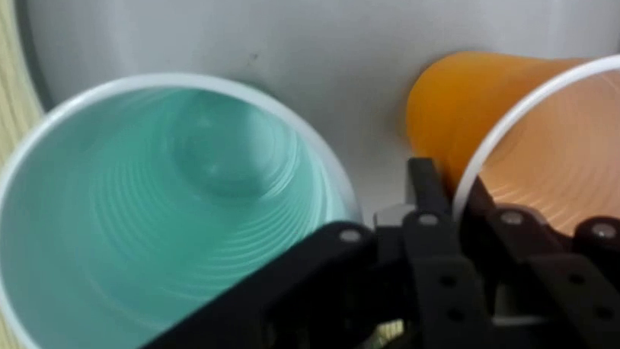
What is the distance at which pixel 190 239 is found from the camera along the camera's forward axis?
220mm

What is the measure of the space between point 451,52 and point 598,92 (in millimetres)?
73

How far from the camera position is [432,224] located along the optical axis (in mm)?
127

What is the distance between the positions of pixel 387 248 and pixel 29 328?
90mm

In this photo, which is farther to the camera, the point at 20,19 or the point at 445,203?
the point at 20,19

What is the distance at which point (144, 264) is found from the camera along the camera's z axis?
0.191 meters

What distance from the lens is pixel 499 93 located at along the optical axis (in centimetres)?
15.2

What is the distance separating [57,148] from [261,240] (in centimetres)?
9.7

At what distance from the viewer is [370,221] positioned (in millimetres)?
273

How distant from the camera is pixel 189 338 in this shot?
0.309 ft

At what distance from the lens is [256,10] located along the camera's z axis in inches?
9.63

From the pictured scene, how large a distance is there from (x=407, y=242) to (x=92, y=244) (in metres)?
0.102

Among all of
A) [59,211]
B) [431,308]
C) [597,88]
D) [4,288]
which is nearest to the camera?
[431,308]

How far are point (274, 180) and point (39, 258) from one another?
121 mm

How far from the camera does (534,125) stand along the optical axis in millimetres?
242

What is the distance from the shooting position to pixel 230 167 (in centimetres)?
25.6

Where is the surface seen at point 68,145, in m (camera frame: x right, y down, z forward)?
(-0.065, -0.008, 0.153)

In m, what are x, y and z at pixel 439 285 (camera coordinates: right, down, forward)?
(0.023, 0.019, 0.098)

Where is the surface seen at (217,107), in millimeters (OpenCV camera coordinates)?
(-41, -30, 248)

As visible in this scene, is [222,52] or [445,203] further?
[222,52]

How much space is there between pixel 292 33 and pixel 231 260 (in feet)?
0.340

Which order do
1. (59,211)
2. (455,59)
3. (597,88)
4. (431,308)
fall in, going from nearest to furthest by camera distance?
(431,308) < (59,211) < (597,88) < (455,59)

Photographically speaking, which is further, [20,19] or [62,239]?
[20,19]
